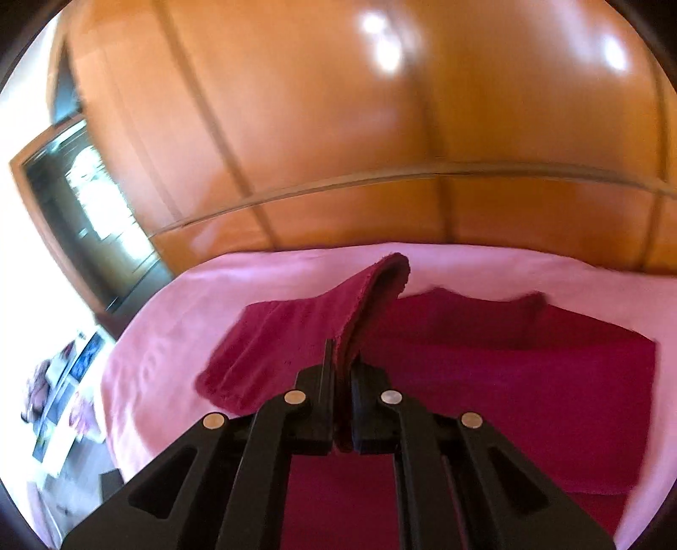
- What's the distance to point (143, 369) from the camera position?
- 44.4 centimetres.
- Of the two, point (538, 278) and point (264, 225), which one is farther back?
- Point (264, 225).
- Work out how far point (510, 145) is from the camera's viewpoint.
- 25.6 centimetres.
